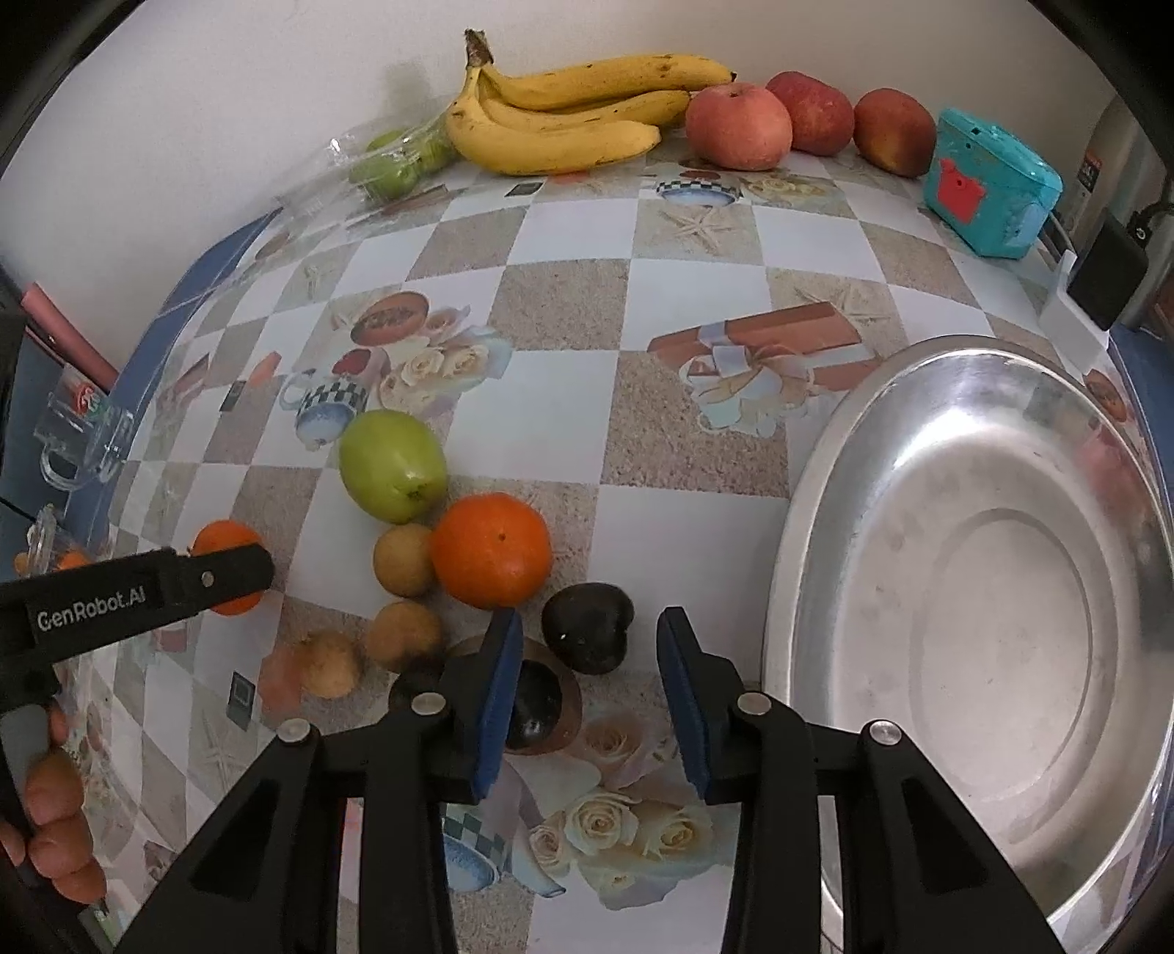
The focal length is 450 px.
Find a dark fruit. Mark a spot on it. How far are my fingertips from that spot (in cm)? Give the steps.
Where the fingertips would meet: pixel (588, 629), depth: about 12.9 cm
Dark fruit: pixel (585, 617), depth: about 12.1 cm
Forward = object depth - fingertip depth = 12.1 - 12.9 = -0.8 cm
Right of the fingertips: about -0.1 cm
Down from the fingertips: about -0.6 cm
Total distance = sqrt(forward^2 + right^2 + down^2) = sqrt((-0.8)^2 + (-0.1)^2 + (-0.6)^2) = 1.0 cm
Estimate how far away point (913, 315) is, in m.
0.160
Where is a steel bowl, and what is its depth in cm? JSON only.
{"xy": [947, 574], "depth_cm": 12.0}
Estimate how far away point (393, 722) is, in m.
0.068
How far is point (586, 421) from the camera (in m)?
0.168
